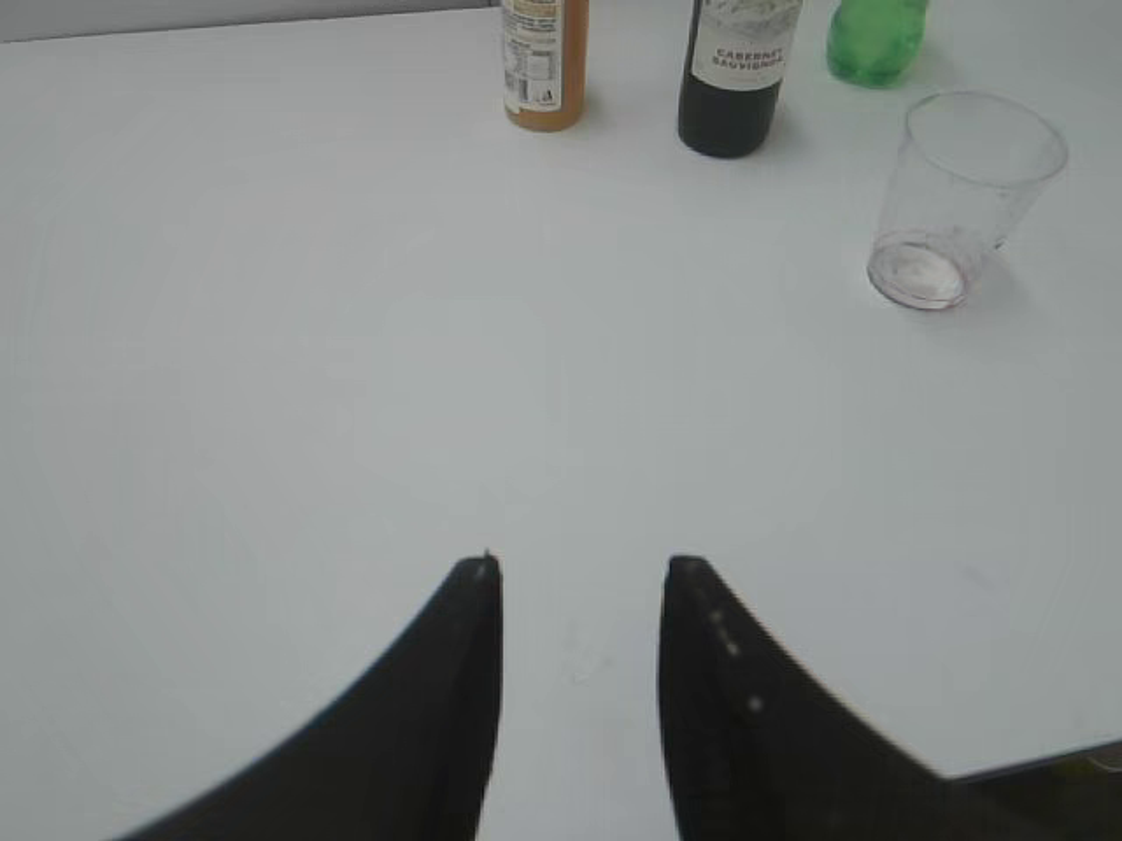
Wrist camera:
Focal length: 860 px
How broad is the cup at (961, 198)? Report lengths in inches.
around 2.4 inches

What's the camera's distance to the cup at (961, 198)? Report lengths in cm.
around 38.7 centimeters

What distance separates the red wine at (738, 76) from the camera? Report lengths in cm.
around 47.4 centimeters

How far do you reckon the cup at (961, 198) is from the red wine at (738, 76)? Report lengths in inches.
around 5.8 inches

